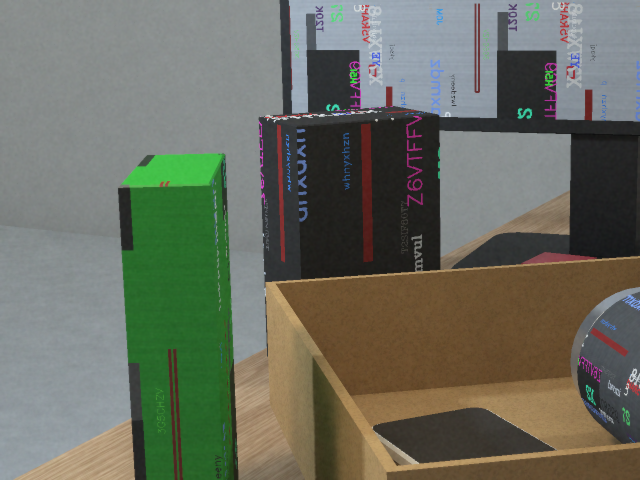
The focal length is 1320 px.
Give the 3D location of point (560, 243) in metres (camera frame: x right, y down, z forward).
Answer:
(0.211, 0.003, 1.151)

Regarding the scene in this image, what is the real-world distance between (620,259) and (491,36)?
342mm

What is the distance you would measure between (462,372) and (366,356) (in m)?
0.06

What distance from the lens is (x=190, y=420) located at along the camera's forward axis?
0.55m

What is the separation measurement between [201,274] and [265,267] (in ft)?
1.07

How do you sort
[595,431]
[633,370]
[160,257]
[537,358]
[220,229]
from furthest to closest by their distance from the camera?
[537,358] > [595,431] > [633,370] > [220,229] > [160,257]

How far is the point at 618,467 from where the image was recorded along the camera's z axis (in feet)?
1.63

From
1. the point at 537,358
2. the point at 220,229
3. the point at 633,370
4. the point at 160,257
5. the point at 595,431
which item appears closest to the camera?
the point at 160,257

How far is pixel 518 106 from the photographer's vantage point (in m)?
1.09

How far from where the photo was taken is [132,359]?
54.2 cm

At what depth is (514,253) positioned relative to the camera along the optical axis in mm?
1117

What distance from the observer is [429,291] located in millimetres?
782

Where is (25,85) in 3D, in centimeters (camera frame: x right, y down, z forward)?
(-103.9, -54.5, 464.2)

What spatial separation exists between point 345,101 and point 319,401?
1.886 feet

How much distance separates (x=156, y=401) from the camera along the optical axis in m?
0.55

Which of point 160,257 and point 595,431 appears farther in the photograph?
point 595,431

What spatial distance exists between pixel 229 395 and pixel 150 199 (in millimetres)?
115

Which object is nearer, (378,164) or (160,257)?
(160,257)

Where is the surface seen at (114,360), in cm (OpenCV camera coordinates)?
(-49.1, 28.8, 314.2)

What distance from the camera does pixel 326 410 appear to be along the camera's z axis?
0.59 metres

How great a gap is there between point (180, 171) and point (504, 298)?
295mm

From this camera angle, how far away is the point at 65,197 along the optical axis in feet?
15.24

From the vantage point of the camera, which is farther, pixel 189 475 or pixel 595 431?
pixel 595 431
